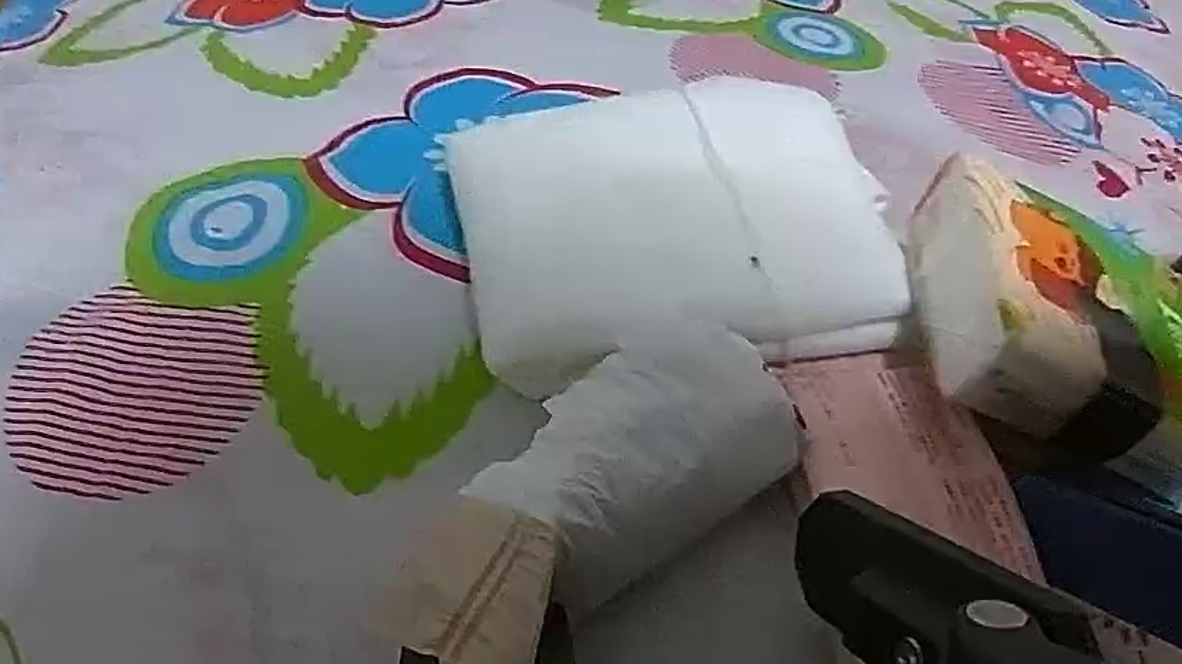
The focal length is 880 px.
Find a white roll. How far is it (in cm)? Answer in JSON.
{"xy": [645, 455], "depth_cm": 12.4}
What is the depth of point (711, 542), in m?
0.141
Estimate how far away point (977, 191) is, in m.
0.138
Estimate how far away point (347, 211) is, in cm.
20.2
